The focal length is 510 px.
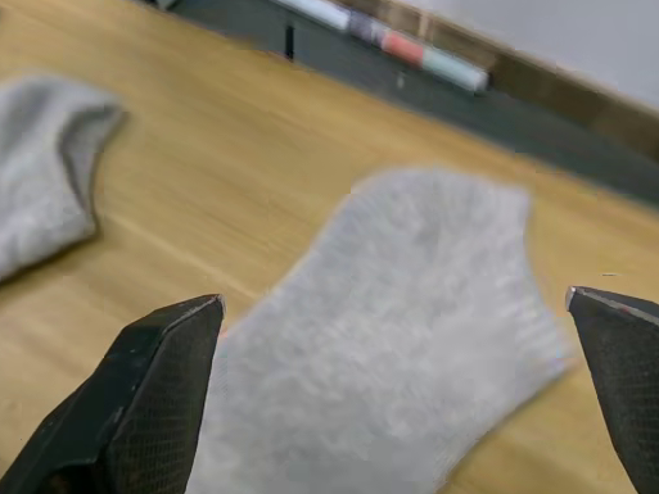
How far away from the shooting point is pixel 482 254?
0.211 m

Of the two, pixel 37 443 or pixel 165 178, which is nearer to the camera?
pixel 37 443

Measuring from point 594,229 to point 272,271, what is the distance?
0.477ft

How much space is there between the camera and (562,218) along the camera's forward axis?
224 millimetres

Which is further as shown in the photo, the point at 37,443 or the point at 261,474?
the point at 261,474

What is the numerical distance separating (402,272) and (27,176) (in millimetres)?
176

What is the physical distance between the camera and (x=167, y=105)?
0.263 metres

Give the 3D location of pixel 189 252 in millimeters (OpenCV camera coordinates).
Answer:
(-61, 2, 220)

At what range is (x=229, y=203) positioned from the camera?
233 mm

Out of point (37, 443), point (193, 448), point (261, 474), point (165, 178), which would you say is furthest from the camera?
point (165, 178)

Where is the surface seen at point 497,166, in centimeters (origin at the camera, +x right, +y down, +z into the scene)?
(8.2, -3.9, 24.0)

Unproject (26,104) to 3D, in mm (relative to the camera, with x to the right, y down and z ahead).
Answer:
(-151, -71, 254)

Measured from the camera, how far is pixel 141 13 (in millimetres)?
299

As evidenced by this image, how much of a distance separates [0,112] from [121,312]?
0.419ft

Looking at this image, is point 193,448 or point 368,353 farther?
point 368,353

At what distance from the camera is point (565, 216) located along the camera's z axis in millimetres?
225

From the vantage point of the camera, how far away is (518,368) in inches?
7.47

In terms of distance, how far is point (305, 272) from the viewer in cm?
21.1

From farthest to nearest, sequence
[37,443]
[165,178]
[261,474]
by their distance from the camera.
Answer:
[165,178], [261,474], [37,443]

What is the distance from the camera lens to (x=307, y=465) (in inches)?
6.74

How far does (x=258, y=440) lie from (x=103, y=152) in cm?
16.0

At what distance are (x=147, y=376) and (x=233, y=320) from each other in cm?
13.5
